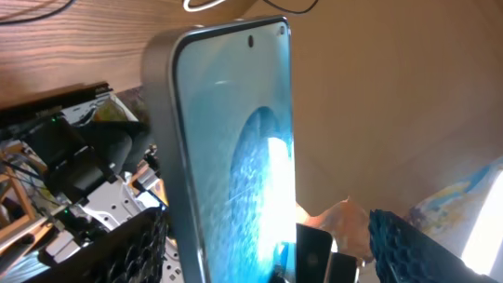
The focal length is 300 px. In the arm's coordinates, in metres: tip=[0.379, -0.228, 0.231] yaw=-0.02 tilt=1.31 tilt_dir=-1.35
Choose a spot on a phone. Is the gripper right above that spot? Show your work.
Phone: pixel (218, 87)
Spot straight below the gripper: (251, 202)
Gap right in the picture ≈ 0.019 m (as if seen from straight overhead; perspective puts the point's pixel left of the landing spot)
Gap up in the picture ≈ 0.018 m
Picture right, in the arm's axes = (cos(yaw), sin(yaw)) = (cos(-0.02), sin(-0.02)) = (1.000, -0.020)
Picture up, in the arm's axes = (-sin(yaw), cos(yaw)) = (0.020, 1.000)
Move = gap right · picture right + gap up · picture up = 0.019 · (1.000, -0.020) + 0.018 · (0.020, 1.000) = (0.019, 0.018) m
Target = tip + move = (0.379, -0.228) + (0.019, 0.018) = (0.398, -0.210) m
Distance to move = √(0.019² + 0.018²) = 0.026 m
Lined up (within 0.02 m)? 0.026 ≥ 0.02, so no
